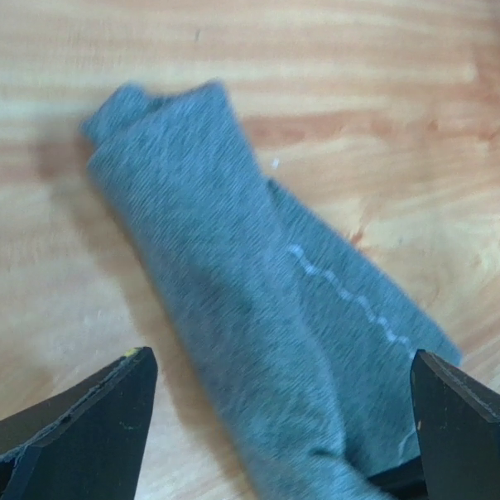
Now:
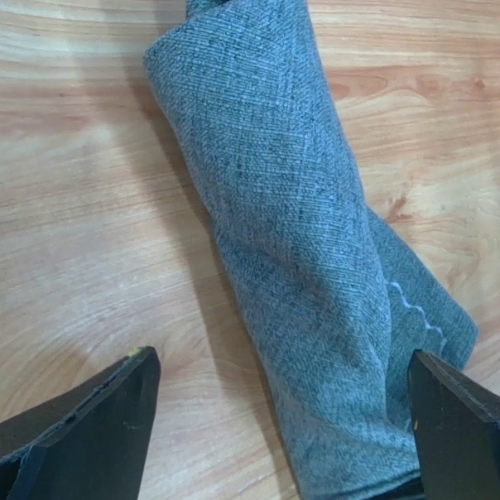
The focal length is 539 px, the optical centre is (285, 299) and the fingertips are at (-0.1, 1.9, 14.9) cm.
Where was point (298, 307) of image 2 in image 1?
[246, 345]
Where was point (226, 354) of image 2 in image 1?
[178, 388]
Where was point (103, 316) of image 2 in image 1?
[69, 349]
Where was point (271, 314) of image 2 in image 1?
[222, 345]
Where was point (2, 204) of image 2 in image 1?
out of view
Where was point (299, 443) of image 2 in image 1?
[257, 466]
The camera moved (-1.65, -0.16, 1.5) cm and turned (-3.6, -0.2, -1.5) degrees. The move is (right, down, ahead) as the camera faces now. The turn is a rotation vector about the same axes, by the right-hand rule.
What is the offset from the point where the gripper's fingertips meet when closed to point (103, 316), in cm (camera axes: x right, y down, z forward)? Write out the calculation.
Same point in image 1: (69, 349)
Lens distortion: small
Corrected for the turn = (69, 349) rotated by (3.6, 0.2, 1.5) degrees = (71, 309)
Shift in x = 71 - 103 = -32 px
Pixels from centre = 71 - 285 = -214 px
Depth = (focal length * move right - pixels from centre * move ahead) / shift = (539 * (-1.65) - (-214) * 1.5) / (-32) = (-889.35 - (-321)) / (-32) = -568.35 / (-32) = 17.8 cm
Right of the camera = (x - centre x) * depth / focal length = (103 - 285) * 17.8 / 539 = -6.0 cm
Down from the camera = (y - centre y) * depth / focal length = (316 - 299) * 17.8 / 539 = 0.6 cm
Offset = (right, down, depth) - fingertips = (-6.0, 0.6, 17.8) - (-0.1, 1.9, 14.9) = (-5.9, -1.3, 2.9) cm
Would closing now pinch that exact spot? no
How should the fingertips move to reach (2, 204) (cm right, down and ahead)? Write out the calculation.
Same point in image 1: out of view, so can't triangulate
Estimated depth ≈ 15.8 cm
Right of the camera = (x - centre x) * depth / focal length = (2 - 285) * 15.8 / 539 = -8.3 cm
Down from the camera = (y - centre y) * depth / focal length = (204 - 299) * 15.8 / 539 = -2.8 cm
Offset = (right, down, depth) - fingertips = (-8.3, -2.8, 15.8) - (-0.1, 1.9, 14.9) = (-8.2, -4.7, 0.9) cm
Would closing now pinch that exact spot? no
